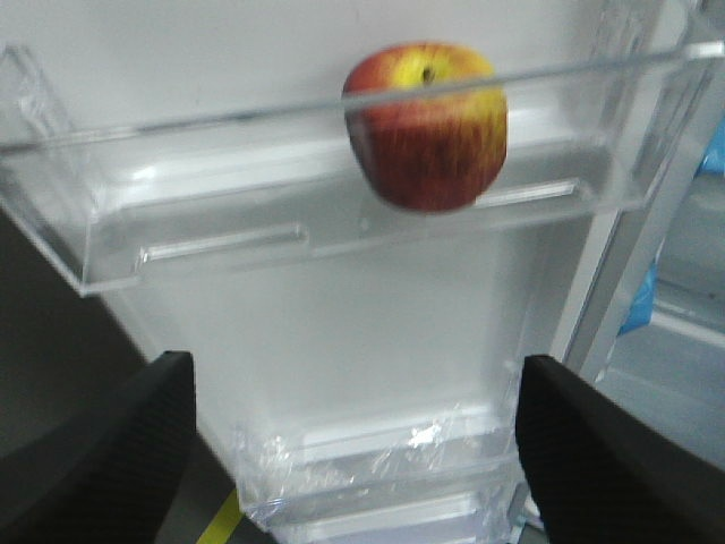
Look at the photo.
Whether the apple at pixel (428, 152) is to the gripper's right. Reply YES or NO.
YES
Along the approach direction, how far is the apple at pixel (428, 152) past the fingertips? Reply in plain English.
The along-axis distance from the fingertips to the apple at pixel (428, 152) works out to 13.0 cm.
